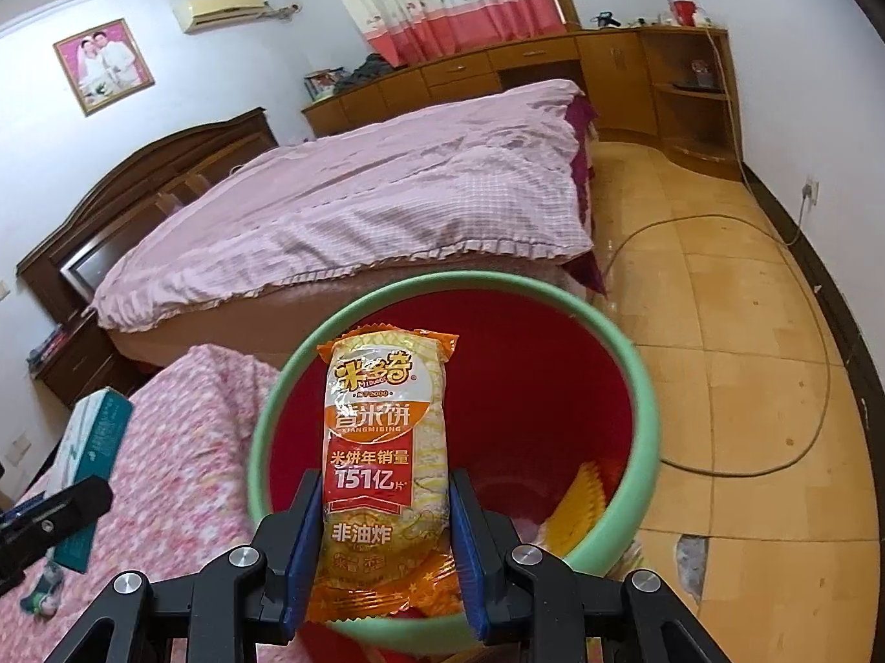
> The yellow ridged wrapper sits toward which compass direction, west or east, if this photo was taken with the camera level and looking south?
west
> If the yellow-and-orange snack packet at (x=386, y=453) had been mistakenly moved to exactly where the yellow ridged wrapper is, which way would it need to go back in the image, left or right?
left
